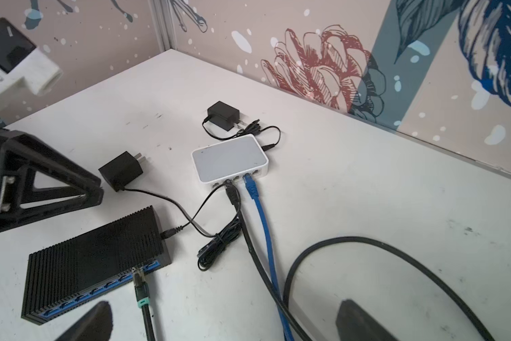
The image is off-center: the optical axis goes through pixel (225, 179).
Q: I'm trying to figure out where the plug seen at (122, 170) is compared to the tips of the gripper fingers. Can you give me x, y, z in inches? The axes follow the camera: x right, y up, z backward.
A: [-5.8, 2.5, -9.3]
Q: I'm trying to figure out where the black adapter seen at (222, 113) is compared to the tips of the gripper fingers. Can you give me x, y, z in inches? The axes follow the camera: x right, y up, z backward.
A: [-0.3, 6.2, -12.0]
